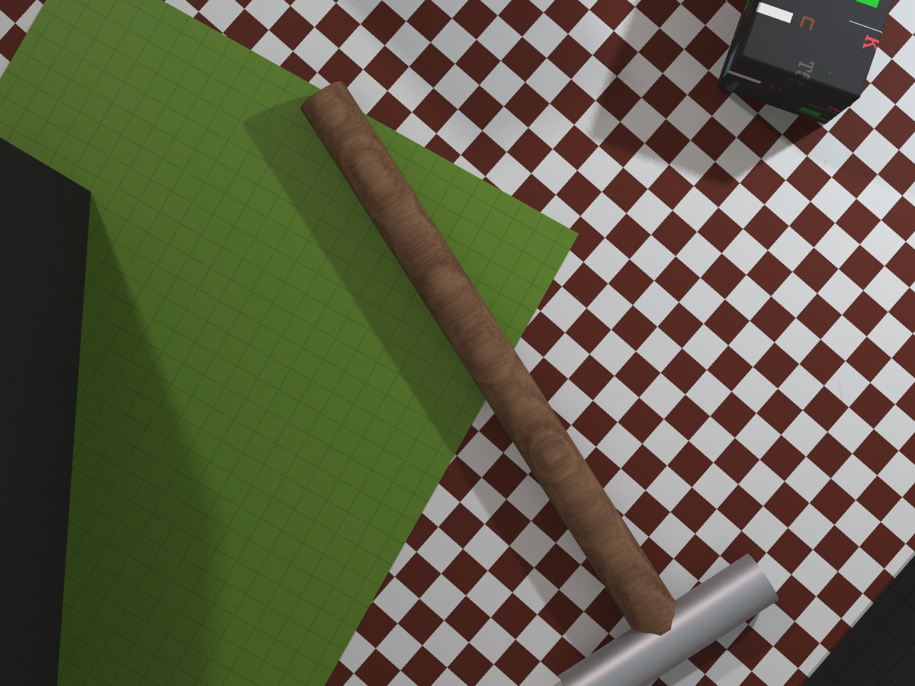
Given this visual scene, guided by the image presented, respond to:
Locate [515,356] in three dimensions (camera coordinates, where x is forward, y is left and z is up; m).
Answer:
(0.758, -0.028, -0.007)

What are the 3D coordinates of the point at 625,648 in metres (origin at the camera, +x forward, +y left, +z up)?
(0.748, -0.081, -0.147)

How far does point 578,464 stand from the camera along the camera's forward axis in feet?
2.469

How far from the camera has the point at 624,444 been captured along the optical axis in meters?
0.776

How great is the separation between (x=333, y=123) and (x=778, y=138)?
8.78 inches

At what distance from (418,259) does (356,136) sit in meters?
0.067

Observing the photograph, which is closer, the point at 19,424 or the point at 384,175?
the point at 19,424

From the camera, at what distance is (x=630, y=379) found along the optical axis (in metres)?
0.778

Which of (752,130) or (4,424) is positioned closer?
(4,424)

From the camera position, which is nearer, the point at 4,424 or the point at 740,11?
the point at 4,424

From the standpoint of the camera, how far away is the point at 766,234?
781 millimetres

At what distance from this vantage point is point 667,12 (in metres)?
0.786

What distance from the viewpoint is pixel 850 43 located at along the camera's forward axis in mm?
715

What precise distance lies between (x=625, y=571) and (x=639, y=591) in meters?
0.012

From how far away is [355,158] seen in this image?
2.481ft

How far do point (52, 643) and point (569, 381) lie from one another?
0.284 m

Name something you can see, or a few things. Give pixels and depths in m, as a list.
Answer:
- hammer [537,426]: 0.751 m

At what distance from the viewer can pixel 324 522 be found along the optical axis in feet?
2.539
